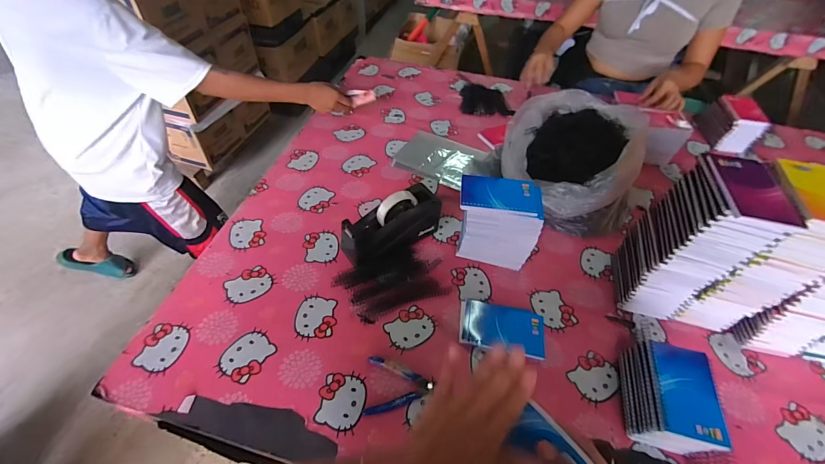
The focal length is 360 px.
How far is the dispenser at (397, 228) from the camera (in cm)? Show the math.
Endpoints: (343, 252), (440, 199)
Physical size ≈ 22.0 cm
Size in the image = √((440 − 343)² + (252 − 199)²) = 111 px
Distance from the camera = focal length × physical size ÷ size in the image = 360 × 22.0 ÷ 111 = 71.4 cm
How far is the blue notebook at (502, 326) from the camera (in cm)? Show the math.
Endpoints: (459, 320), (544, 337)
Physical size ≈ 15.1 cm
Size in the image = √((544 − 459)² + (337 − 320)²) = 87 px
Distance from the camera = focal length × physical size ÷ size in the image = 360 × 15.1 ÷ 87 = 62.5 cm
